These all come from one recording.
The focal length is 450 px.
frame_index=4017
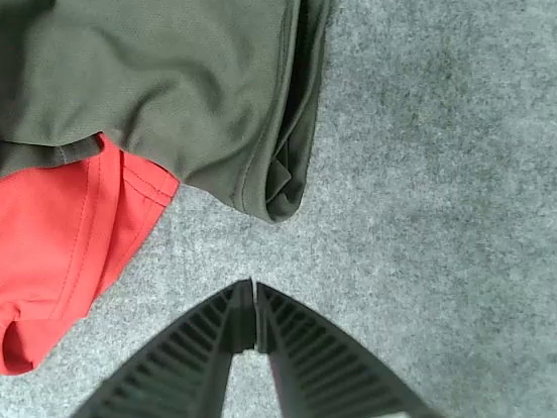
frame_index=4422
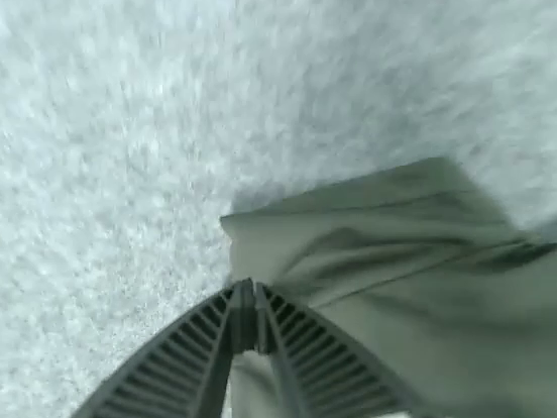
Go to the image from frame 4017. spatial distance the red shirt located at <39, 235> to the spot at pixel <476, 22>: 239 millimetres
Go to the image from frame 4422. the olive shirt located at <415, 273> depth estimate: 206 millimetres
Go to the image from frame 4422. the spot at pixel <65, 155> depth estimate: 227 millimetres
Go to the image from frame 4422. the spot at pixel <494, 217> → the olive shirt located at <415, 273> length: 42 millimetres
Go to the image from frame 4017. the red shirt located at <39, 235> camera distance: 217 millimetres
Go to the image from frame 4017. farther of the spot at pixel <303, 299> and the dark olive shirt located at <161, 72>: the spot at pixel <303, 299>
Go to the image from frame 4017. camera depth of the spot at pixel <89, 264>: 225 millimetres
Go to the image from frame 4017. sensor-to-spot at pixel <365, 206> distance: 246 millimetres
